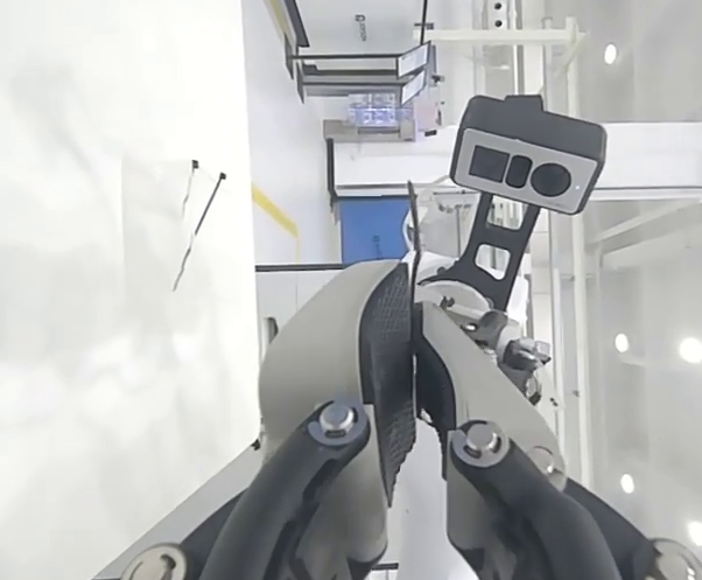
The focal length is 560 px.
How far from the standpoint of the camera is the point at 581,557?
67mm

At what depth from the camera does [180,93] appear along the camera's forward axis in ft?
1.725

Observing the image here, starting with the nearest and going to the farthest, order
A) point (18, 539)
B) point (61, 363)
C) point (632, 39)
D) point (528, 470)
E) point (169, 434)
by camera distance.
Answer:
1. point (528, 470)
2. point (18, 539)
3. point (61, 363)
4. point (169, 434)
5. point (632, 39)

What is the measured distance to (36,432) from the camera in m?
0.295

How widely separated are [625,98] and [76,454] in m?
4.467

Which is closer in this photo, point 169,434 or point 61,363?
point 61,363

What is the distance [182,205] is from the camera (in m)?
0.534

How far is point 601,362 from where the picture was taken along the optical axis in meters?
4.604

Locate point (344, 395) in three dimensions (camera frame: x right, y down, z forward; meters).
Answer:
(-0.001, 0.020, 0.106)

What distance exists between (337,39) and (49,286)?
391.8 cm

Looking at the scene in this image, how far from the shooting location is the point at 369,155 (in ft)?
12.336

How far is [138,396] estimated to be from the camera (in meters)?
0.418

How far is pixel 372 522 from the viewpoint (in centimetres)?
9.8

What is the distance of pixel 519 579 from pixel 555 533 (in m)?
0.012

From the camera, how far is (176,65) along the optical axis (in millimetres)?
515

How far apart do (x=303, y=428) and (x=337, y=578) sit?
0.089 ft

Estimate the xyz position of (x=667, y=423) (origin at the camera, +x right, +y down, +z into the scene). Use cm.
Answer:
(225.3, 94.7, 366.8)

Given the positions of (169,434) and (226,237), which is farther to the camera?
(226,237)

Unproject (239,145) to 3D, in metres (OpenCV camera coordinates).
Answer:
(-0.141, -0.184, 0.710)

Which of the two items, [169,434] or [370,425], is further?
[169,434]

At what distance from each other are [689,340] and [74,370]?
3.930 m

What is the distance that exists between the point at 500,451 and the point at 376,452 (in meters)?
0.022

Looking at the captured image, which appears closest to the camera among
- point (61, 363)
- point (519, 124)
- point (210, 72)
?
point (519, 124)
